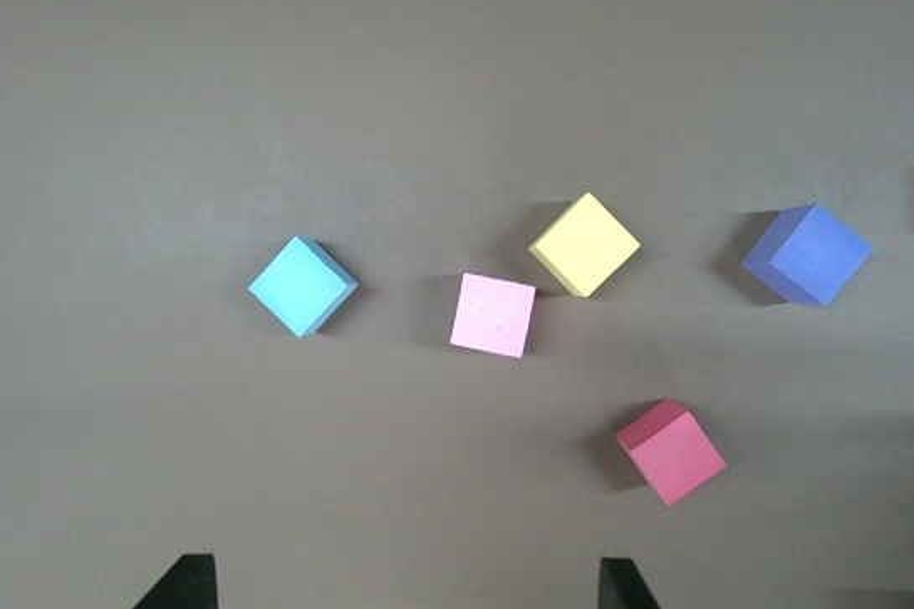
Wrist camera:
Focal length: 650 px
- the yellow block at pixel 586,245 span across: 0.064 meters
- the red-pink block at pixel 664,442 grip opening: 0.062 meters
- the pink block at pixel 493,316 measured width: 0.059 meters
